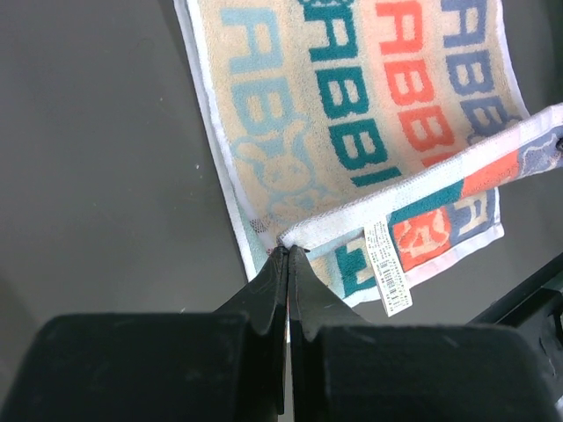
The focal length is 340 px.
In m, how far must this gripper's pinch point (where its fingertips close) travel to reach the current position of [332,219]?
0.026

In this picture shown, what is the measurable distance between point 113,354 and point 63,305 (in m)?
0.198

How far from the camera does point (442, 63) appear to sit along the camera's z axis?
278 millimetres

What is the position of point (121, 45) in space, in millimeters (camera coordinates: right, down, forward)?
(-94, -95, 194)

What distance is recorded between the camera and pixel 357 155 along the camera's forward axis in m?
0.254

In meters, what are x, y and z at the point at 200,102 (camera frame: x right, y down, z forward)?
(-0.053, -0.067, 0.210)

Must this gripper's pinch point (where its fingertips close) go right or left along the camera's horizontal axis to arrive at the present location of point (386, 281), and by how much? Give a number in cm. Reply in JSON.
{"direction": "right", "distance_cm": 5.2}

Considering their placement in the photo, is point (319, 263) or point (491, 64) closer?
point (319, 263)

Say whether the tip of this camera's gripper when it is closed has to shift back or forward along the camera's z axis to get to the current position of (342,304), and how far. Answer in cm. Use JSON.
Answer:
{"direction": "back", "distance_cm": 6.3}

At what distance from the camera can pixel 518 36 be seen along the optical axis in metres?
0.328

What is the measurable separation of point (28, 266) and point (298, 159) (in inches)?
6.74

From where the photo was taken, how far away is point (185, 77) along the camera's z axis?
20.9 centimetres

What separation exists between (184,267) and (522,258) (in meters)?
0.344

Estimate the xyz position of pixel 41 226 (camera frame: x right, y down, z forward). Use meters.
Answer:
(-0.133, 0.008, 0.185)

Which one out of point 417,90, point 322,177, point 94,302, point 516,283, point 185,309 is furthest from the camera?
point 516,283

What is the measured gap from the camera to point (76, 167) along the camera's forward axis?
0.622 feet

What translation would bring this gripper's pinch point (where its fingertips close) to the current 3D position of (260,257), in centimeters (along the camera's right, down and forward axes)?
(-1.8, 1.2, 8.5)

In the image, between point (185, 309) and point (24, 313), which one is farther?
point (185, 309)

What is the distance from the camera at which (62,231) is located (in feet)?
0.621

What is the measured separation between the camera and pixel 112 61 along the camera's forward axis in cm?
19.3

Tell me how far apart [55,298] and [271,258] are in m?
0.141

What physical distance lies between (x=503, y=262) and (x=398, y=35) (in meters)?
0.244

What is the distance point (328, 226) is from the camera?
15.4 centimetres

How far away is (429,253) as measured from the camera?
0.976 feet

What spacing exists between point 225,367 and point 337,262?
9.02 inches

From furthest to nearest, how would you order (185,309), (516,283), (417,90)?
(516,283), (417,90), (185,309)

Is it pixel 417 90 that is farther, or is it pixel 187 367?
pixel 417 90
